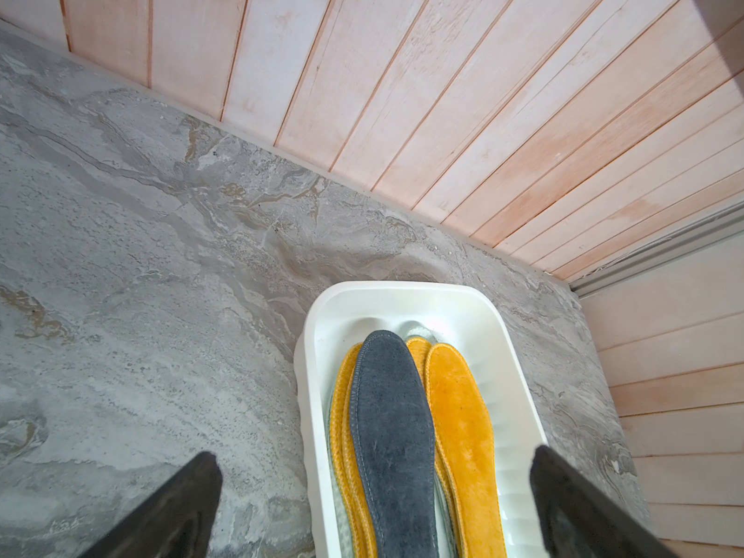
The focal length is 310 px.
Q: how far is the white storage box located at (357, 307) away from the gripper tips
(Unit: m)
A: 0.206 m
